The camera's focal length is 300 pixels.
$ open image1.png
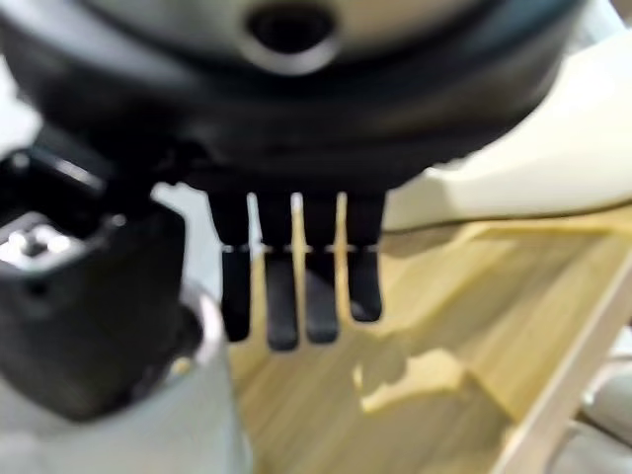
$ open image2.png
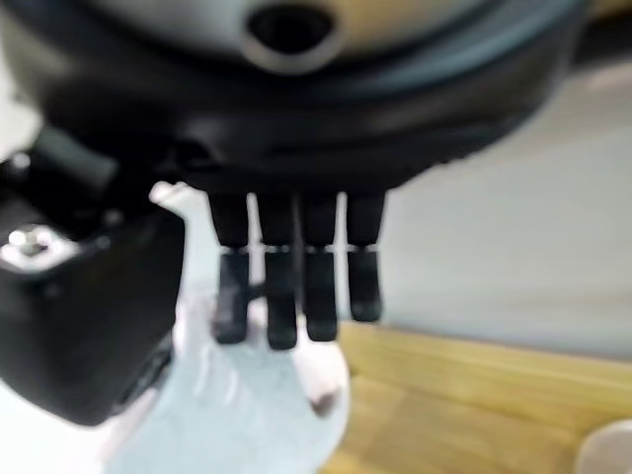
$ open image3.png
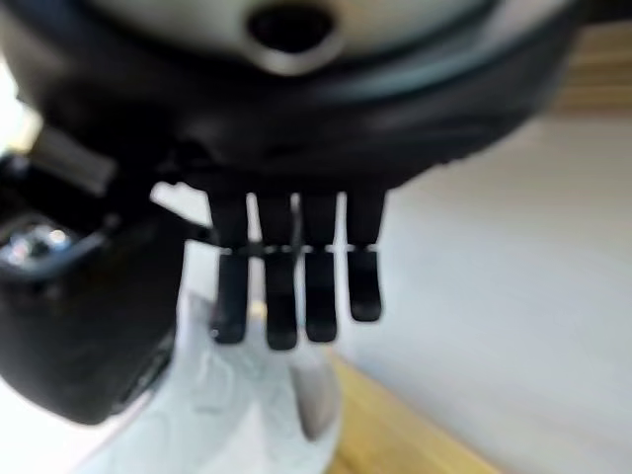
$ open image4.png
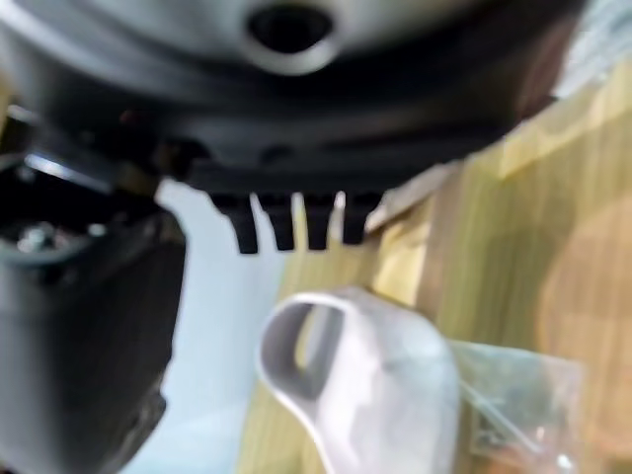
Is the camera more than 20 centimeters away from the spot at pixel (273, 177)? No.
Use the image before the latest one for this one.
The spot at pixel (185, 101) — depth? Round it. Approx. 5 centimeters.
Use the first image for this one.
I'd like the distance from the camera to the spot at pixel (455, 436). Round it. Approx. 12 centimeters.
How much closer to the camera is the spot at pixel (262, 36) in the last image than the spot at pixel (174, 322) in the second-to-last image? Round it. 4 centimeters.
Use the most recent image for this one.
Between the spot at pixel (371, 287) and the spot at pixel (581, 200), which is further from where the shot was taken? The spot at pixel (371, 287).
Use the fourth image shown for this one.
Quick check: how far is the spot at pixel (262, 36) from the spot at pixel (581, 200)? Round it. Approx. 19 centimeters.
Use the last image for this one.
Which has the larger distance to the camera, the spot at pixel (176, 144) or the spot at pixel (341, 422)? The spot at pixel (341, 422).
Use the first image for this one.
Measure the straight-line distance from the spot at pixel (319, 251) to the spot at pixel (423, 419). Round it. Approx. 10 centimeters.
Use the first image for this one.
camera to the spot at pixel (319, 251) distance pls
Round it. Approx. 12 centimeters.
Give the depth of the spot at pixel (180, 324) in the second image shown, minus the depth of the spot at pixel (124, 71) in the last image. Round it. 7 centimeters.
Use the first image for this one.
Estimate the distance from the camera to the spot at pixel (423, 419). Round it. Approx. 14 centimeters.
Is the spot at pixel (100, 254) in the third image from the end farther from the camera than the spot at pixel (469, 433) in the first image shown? No.
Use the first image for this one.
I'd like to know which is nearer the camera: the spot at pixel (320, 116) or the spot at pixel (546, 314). The spot at pixel (320, 116).
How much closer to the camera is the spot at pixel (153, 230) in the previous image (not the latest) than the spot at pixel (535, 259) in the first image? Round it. 7 centimeters.
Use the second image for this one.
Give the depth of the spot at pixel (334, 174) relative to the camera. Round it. Approx. 6 centimeters.
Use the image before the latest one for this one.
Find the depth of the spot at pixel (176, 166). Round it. Approx. 7 centimeters.
